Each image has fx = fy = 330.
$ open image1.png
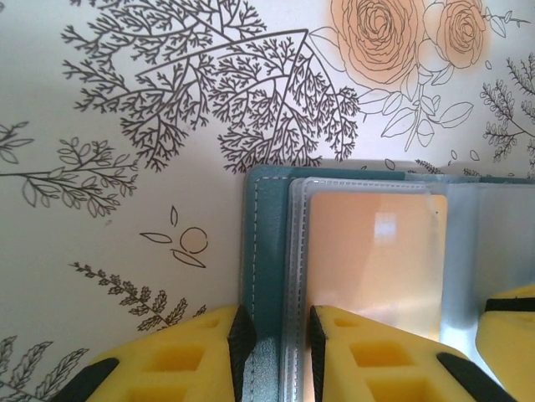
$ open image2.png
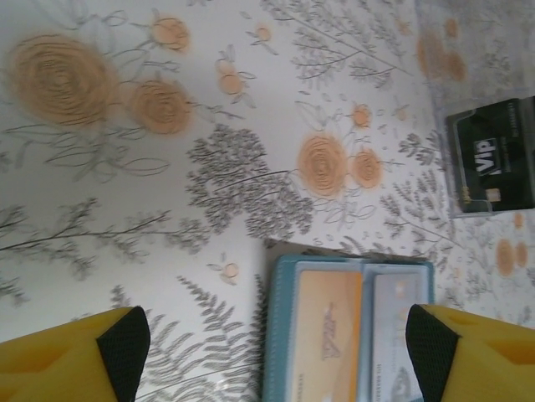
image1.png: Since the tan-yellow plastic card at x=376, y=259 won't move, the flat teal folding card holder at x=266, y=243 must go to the right in the image to meet it.
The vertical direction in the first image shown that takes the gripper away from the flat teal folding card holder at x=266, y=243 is down.
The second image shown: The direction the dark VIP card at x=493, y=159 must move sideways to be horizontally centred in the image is left.
